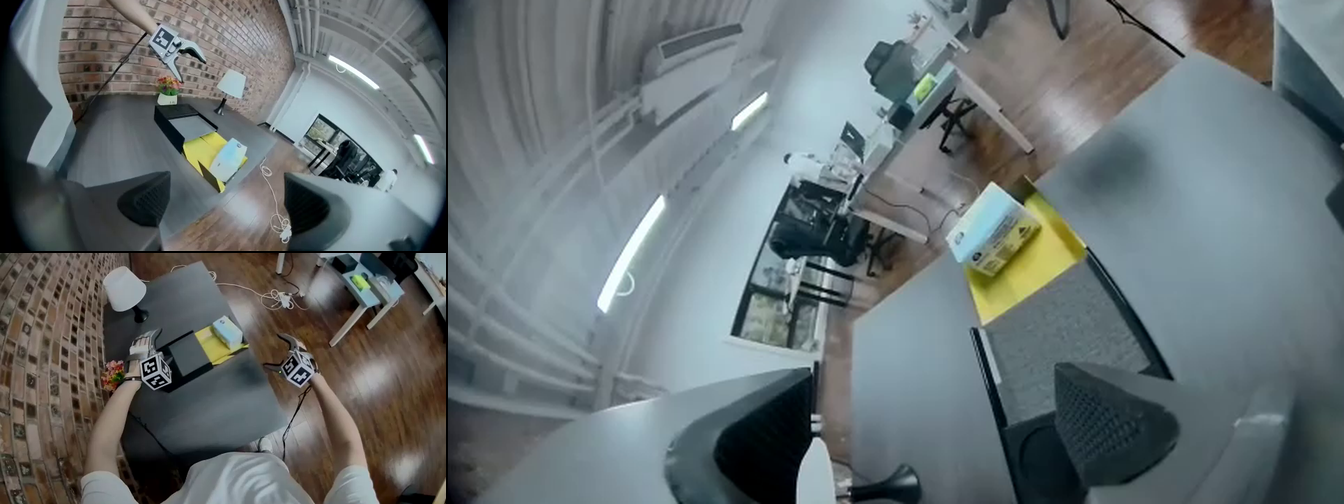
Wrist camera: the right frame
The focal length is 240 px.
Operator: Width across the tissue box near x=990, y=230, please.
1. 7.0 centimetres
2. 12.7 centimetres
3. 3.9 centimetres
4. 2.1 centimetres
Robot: 2
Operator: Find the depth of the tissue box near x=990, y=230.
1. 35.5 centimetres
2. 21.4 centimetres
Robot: 1
